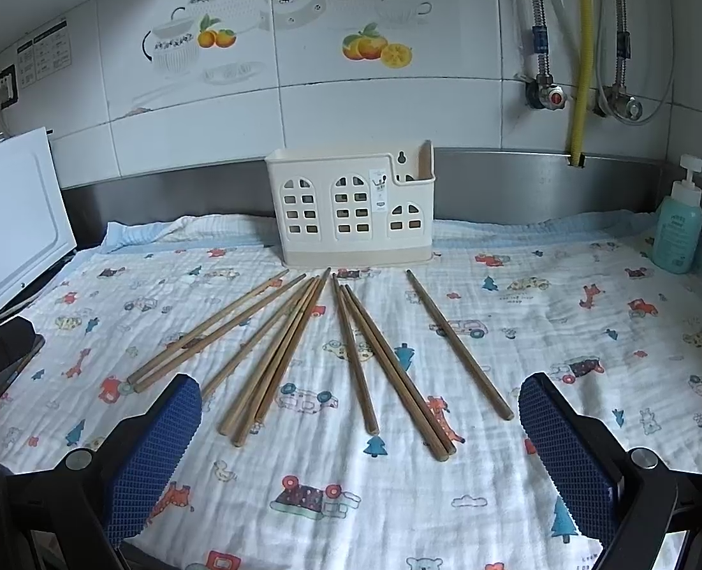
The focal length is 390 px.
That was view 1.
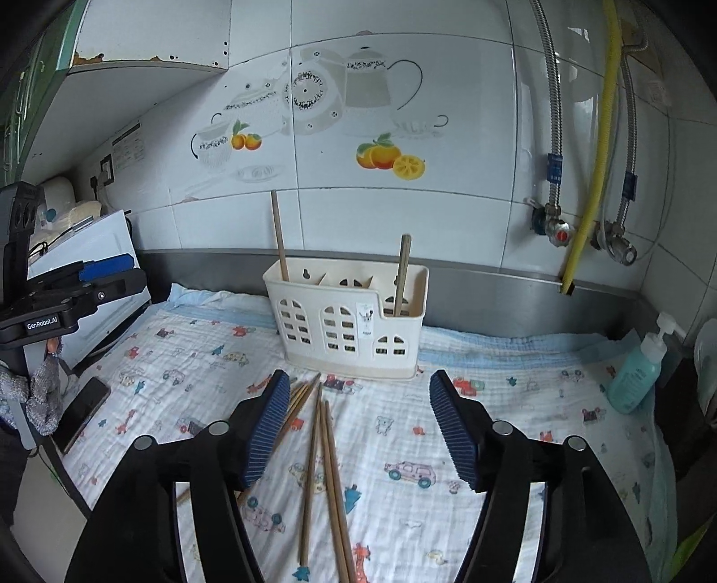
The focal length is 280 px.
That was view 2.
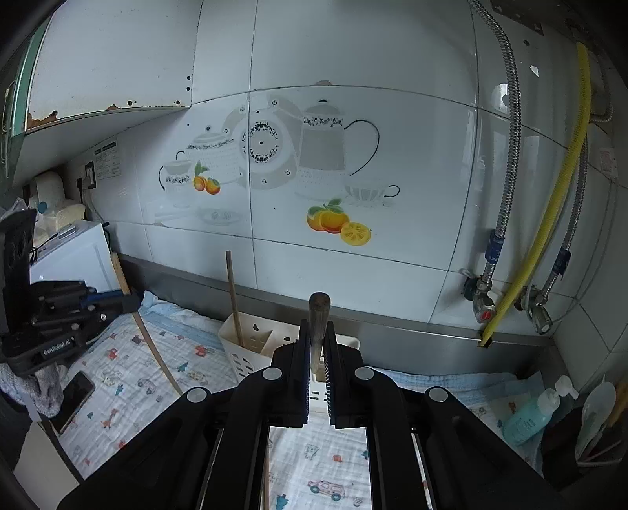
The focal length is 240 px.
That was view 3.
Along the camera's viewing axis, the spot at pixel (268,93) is 0.284 meters out.
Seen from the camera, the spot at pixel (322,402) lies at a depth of 0.328 meters.
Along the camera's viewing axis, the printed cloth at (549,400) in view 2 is 0.297 meters out.
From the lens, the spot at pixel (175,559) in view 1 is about 0.180 meters away.
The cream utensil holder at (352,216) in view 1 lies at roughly 0.449 meters from the camera.
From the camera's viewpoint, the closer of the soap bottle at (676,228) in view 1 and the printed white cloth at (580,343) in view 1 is the printed white cloth.
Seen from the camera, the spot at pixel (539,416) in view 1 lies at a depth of 0.093 meters.
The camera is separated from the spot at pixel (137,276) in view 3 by 0.557 meters.
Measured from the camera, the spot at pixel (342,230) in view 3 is 0.358 meters away.
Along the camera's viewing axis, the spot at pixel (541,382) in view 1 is 0.097 meters out.
